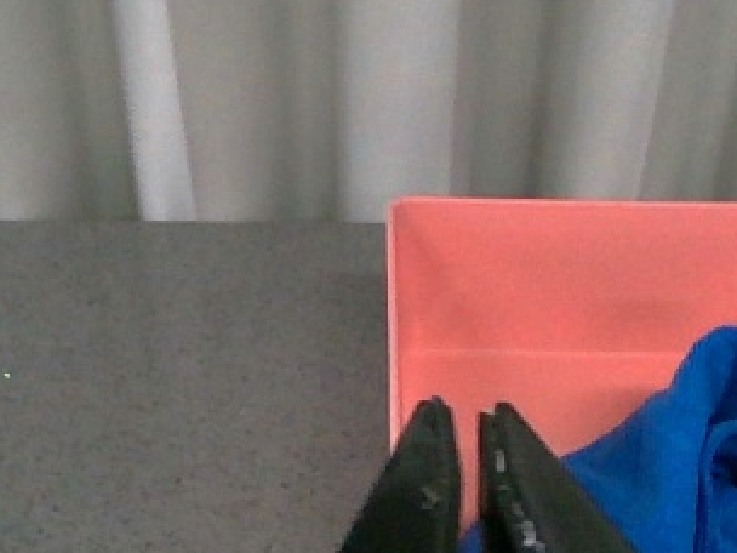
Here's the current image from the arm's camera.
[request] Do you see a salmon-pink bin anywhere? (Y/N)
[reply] Y.
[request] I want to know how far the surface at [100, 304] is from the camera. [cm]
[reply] 65
